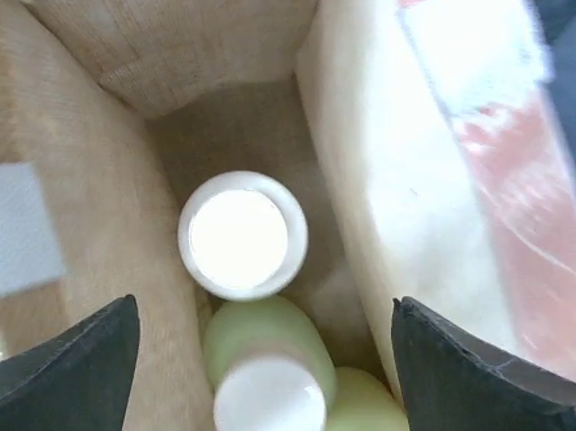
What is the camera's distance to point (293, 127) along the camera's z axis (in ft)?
1.300

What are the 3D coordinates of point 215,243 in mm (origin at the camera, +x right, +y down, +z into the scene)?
(-34, 13, 240)

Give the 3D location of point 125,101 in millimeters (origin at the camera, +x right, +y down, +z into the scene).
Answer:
(-98, -68, 311)

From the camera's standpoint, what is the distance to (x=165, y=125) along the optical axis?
396 mm

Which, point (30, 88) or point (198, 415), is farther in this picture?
point (198, 415)

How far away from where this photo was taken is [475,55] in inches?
6.68

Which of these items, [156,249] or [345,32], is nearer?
[345,32]

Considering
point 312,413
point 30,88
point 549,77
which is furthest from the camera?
point 549,77

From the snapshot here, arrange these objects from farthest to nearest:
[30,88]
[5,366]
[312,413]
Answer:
[312,413], [30,88], [5,366]

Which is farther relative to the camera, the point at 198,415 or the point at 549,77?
the point at 549,77

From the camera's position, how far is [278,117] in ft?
1.301

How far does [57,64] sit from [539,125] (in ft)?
0.563

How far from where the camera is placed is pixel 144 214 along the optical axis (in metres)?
0.256

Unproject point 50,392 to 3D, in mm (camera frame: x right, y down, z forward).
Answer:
(-42, 31, 86)

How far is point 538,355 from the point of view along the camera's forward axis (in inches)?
6.98

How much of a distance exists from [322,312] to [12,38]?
0.946 feet

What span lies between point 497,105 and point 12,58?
0.516 feet

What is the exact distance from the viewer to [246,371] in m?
0.212

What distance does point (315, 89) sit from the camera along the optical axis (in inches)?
12.57

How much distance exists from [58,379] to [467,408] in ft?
0.247

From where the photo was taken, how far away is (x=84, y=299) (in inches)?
6.65

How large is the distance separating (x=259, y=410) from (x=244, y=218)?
0.087 metres

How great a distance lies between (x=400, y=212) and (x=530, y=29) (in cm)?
7.8
